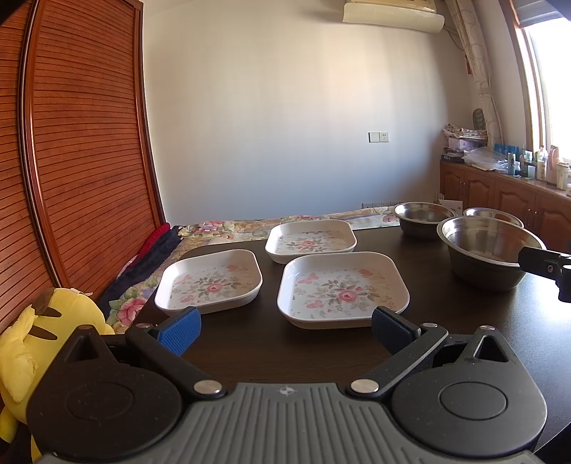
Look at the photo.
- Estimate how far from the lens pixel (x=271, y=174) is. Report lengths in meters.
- 2.112 meters
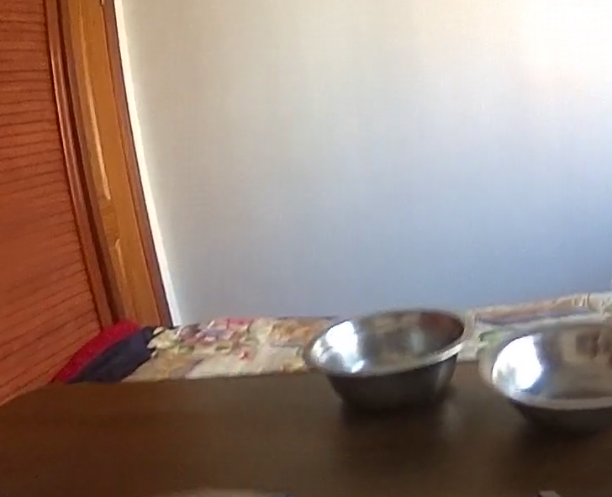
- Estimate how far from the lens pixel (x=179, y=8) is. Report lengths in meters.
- 2.380 meters
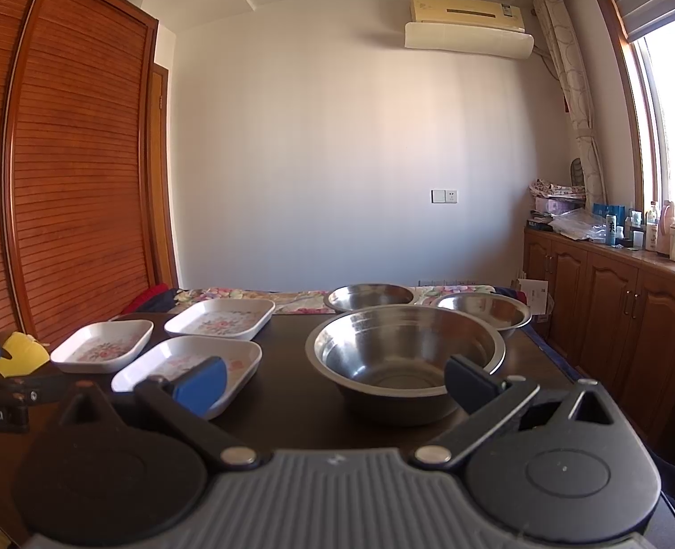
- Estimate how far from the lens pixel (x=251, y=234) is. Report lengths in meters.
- 2.274 meters
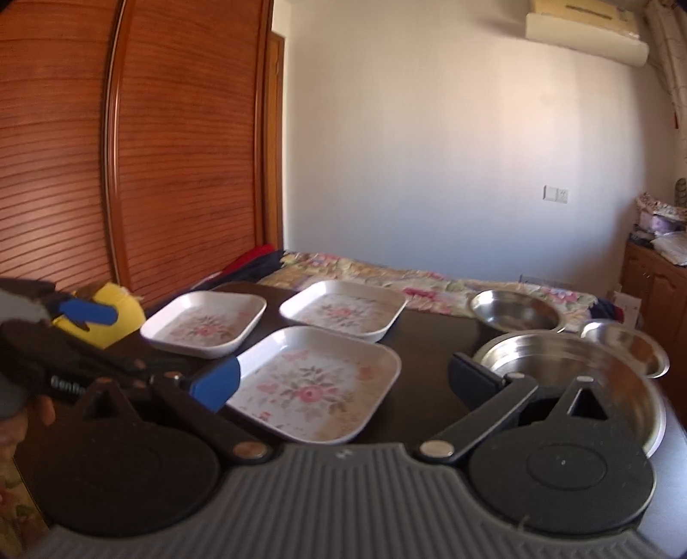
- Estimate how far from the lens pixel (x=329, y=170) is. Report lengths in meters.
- 2.192 meters
